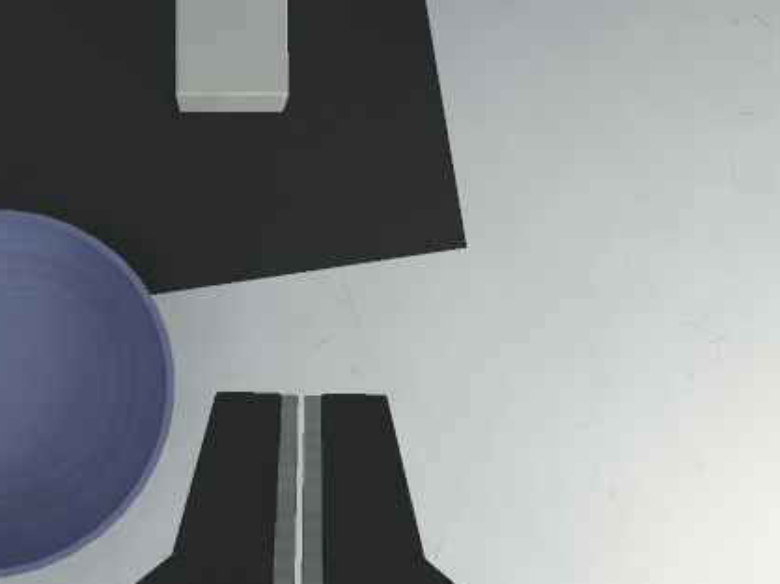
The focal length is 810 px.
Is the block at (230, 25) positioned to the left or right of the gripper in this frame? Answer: left
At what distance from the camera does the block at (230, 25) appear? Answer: 32.6 centimeters
